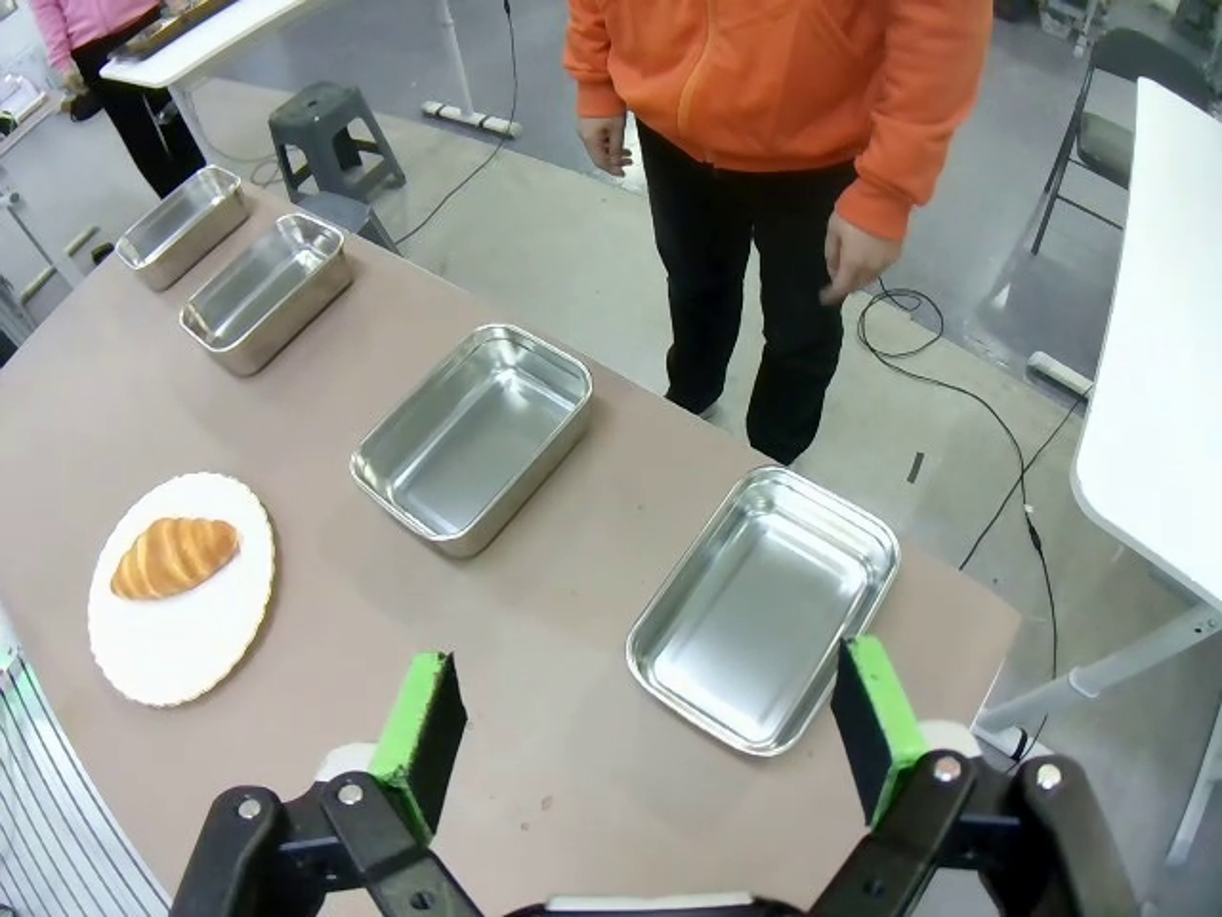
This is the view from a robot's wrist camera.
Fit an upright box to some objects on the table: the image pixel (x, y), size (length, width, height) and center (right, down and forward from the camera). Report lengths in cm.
- rectangular metal tray: [743, 635], [18.0, 13.4, 4.2], [10.9, 10.4, 46.3] cm
- rectangular metal tray: [457, 461], [18.6, 14.2, 5.2], [-10.2, -1.7, 54.9] cm

